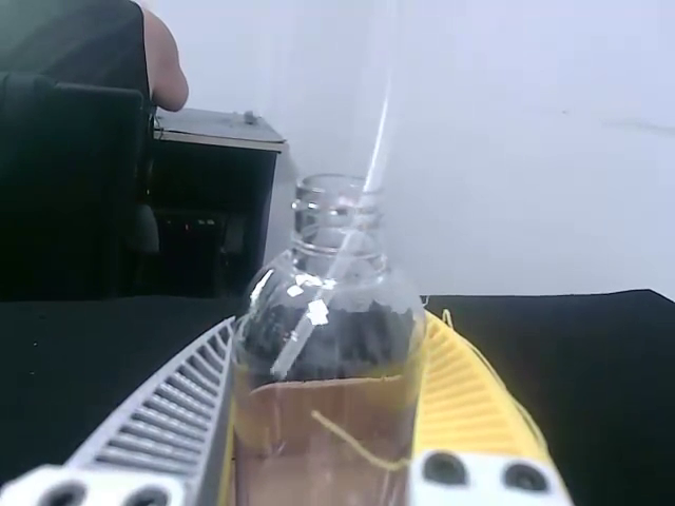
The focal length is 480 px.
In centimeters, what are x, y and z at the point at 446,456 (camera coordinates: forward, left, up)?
(7.8, -2.0, -3.4)

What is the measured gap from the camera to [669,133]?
2.463 feet

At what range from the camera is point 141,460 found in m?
0.08

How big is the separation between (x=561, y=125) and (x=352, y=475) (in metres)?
0.98

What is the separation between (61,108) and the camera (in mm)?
558

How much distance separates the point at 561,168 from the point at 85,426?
90.1cm

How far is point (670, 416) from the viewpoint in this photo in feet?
1.41

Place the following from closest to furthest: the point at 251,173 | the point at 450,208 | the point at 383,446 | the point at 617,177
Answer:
1. the point at 383,446
2. the point at 617,177
3. the point at 450,208
4. the point at 251,173

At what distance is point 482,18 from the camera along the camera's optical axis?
1113 millimetres

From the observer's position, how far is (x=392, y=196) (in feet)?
4.62

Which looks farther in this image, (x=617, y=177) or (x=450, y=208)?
(x=450, y=208)

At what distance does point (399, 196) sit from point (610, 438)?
3.403 feet

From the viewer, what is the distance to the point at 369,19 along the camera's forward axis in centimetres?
153.9

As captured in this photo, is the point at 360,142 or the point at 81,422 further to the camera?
the point at 360,142

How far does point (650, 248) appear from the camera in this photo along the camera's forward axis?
781mm

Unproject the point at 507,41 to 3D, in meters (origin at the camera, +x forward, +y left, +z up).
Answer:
(1.041, -0.394, 0.444)
